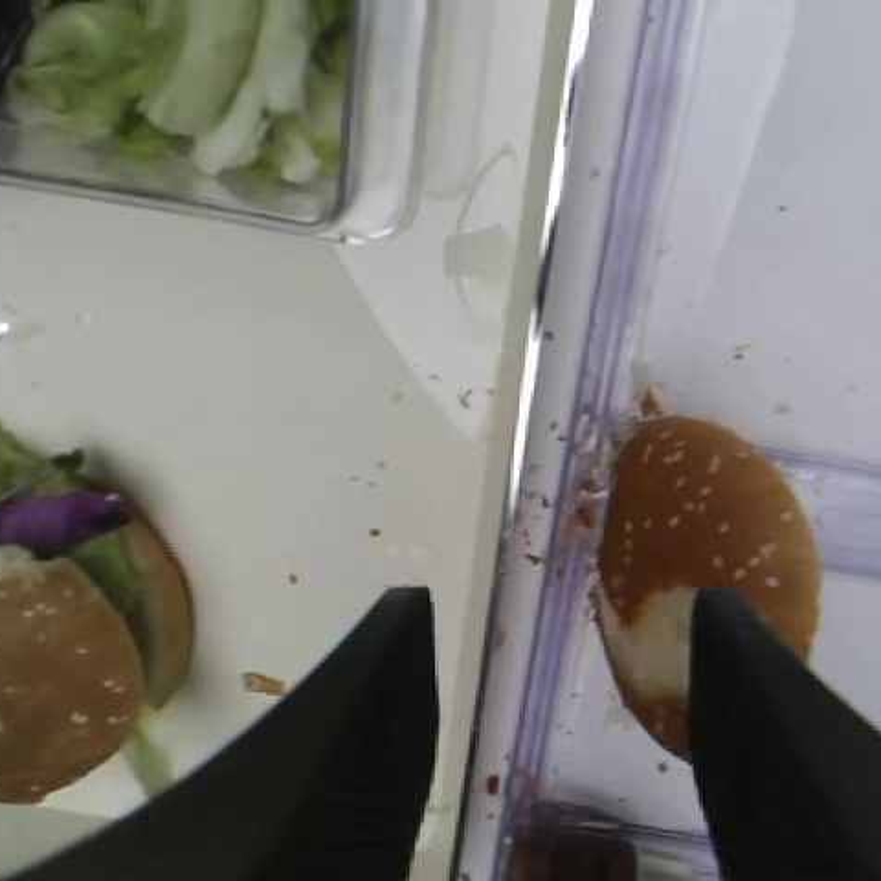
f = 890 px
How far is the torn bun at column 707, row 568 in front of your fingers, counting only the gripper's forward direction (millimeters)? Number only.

65

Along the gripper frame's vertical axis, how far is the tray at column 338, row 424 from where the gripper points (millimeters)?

down 23

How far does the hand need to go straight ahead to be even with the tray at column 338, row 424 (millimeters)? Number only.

137

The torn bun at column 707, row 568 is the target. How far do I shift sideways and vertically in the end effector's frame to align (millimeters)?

right 31 and down 26

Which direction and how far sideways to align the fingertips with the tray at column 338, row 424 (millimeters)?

left 63

